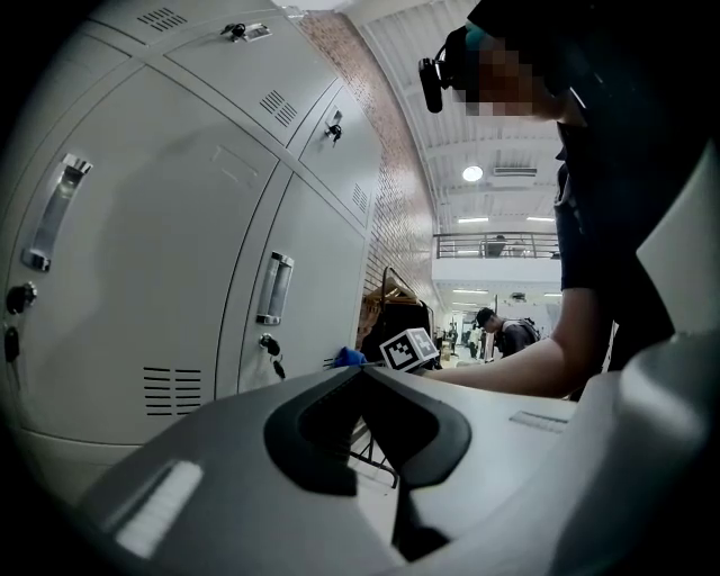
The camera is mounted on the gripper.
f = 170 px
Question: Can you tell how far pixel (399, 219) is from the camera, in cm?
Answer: Somewhere near 213.0 cm.

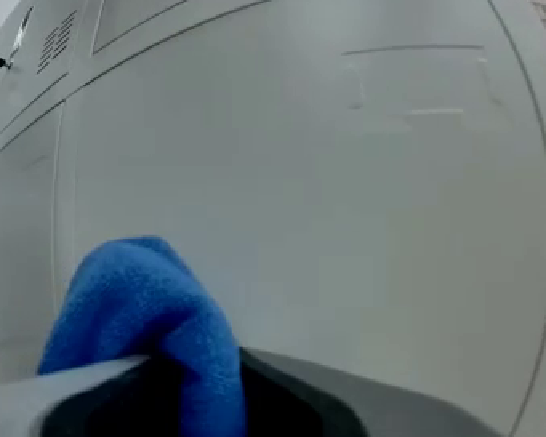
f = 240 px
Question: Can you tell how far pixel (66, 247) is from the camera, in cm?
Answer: Somewhere near 13.3 cm.

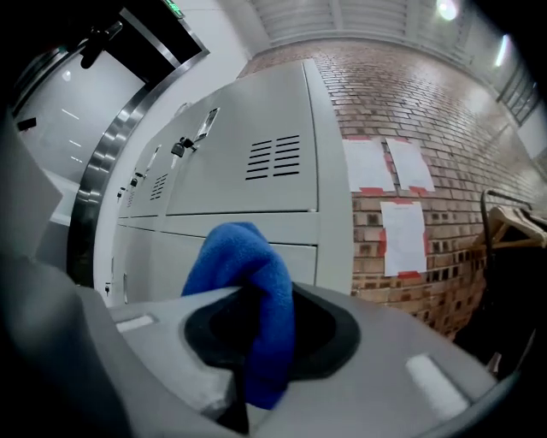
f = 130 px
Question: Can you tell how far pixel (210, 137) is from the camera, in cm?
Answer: Somewhere near 21.3 cm.

